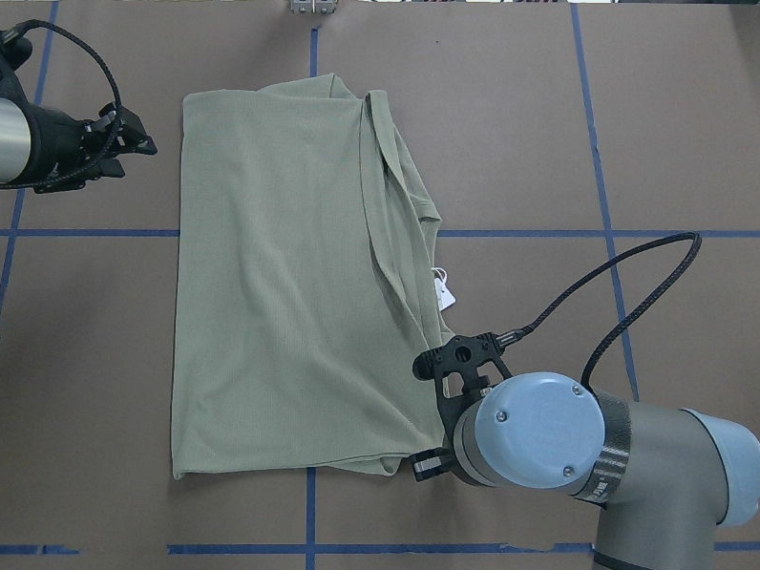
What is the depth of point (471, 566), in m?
0.756
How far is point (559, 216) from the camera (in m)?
0.912
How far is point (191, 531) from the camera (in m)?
0.762
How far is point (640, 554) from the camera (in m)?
0.448
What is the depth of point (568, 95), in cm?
98.2
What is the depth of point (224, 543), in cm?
76.0
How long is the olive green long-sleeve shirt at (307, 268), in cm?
56.0
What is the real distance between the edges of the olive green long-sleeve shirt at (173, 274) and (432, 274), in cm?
33.7
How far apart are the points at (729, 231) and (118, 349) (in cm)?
82.2
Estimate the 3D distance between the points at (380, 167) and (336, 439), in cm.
38.5
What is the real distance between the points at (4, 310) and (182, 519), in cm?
35.7
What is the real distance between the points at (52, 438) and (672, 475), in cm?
66.1
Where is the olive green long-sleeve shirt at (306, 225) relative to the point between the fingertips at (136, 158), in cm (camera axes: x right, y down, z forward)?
19.3, 6.3, 11.6
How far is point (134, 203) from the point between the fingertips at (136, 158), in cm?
14.4
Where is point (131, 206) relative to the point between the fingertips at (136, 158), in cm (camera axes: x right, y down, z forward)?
-4.5, 3.5, 13.4
